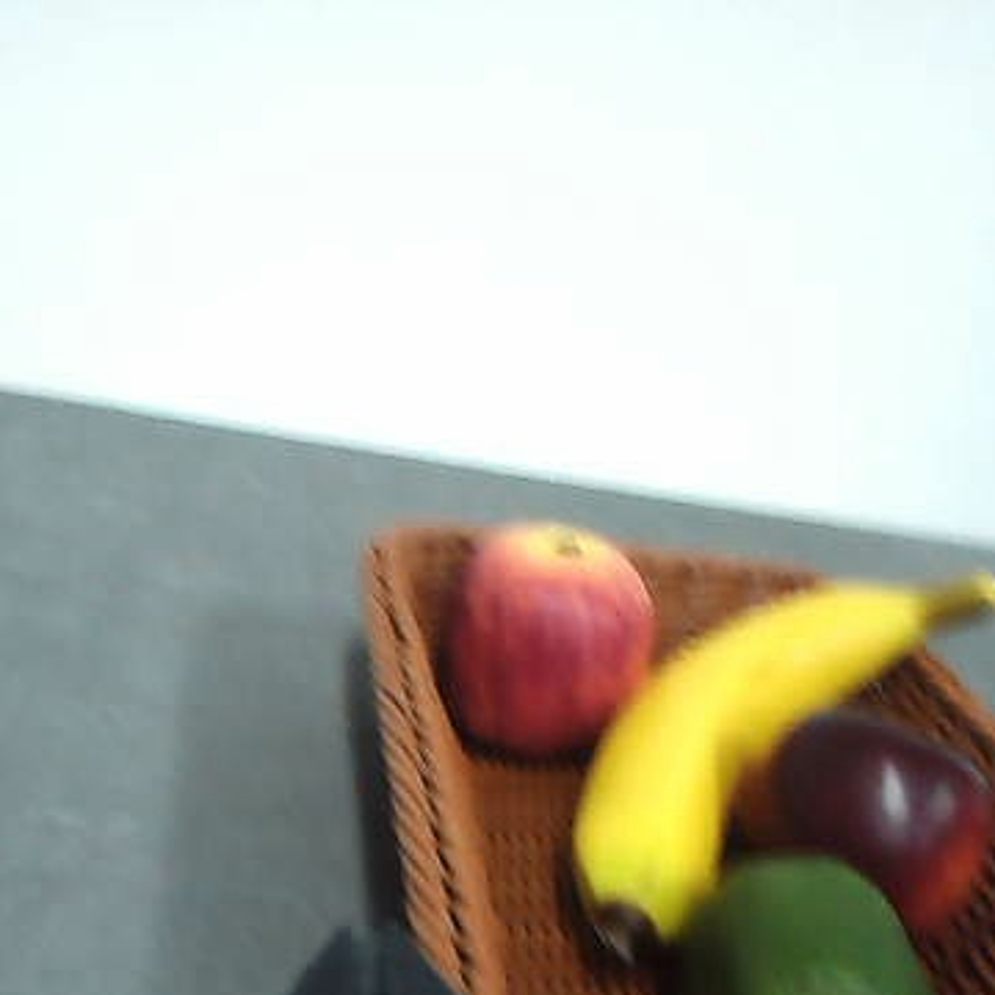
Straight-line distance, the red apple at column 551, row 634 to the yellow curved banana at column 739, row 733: 65 millimeters.
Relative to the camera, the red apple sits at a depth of 397 millimeters.
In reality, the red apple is 67 millimeters wide.
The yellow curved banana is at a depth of 390 millimeters.
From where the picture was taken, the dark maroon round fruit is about 335 millimeters away.
